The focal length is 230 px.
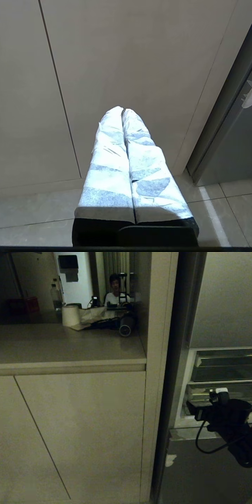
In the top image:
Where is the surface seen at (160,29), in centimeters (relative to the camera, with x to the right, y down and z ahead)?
(8.6, -24.3, 59.1)

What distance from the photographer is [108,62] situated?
0.639 metres

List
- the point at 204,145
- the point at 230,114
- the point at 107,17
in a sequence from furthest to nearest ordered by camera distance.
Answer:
1. the point at 204,145
2. the point at 230,114
3. the point at 107,17

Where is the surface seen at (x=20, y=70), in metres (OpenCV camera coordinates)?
(-0.294, -0.153, 0.608)

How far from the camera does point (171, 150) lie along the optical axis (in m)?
1.050

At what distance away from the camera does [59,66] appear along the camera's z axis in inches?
24.36

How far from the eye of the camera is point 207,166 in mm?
1045

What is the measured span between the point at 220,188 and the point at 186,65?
0.774 m

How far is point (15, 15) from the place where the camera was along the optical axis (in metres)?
0.497

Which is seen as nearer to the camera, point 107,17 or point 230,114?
point 107,17

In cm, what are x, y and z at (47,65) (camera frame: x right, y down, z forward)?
(-21.8, -16.6, 61.2)

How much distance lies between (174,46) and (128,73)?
14.5 centimetres

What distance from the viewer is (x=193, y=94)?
79.9cm

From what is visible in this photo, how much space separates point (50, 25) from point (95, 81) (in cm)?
20.3

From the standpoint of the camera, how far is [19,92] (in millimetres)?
665

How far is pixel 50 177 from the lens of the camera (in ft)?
3.567

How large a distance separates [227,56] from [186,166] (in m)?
0.670

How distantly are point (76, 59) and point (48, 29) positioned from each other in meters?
0.105

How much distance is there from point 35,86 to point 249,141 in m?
0.812

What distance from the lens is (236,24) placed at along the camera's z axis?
0.625 metres

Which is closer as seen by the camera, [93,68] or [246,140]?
[93,68]

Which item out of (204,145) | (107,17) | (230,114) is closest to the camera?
(107,17)

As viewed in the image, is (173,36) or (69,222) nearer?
(173,36)
